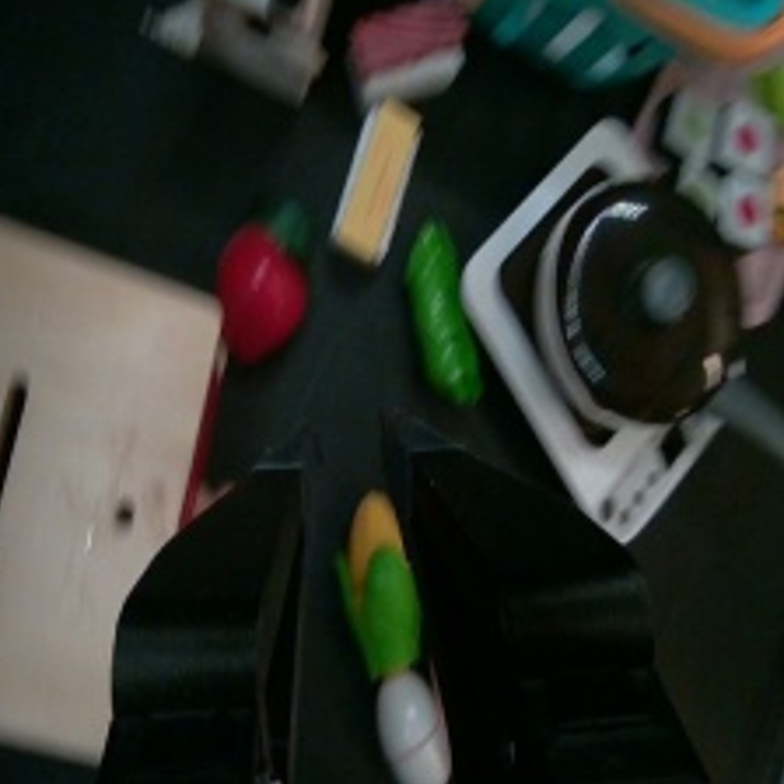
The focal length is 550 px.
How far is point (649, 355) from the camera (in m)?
0.293
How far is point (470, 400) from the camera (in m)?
0.354
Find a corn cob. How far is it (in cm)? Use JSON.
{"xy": [379, 589], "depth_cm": 29.4}
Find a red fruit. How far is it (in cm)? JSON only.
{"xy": [267, 288], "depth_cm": 29.6}
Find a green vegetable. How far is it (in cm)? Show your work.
Pixel: (442, 313)
Edge pixels: (414, 320), (459, 311)
Span in pixels = sqrt((459 - 414)**2 + (320 - 311)**2) = 46 px
True span ~ 2.7 cm
Distance from the camera = focal length * true span / span in pixels = 550 * 2.7 / 46 = 32.3 cm
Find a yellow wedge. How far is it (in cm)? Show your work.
Pixel: (379, 176)
Edge pixels: (351, 172), (404, 188)
Span in pixels = sqrt((404 - 351)**2 + (188 - 172)**2) = 55 px
True span ~ 3.4 cm
Distance from the camera = focal length * true span / span in pixels = 550 * 3.4 / 55 = 34.0 cm
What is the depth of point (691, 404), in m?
0.295
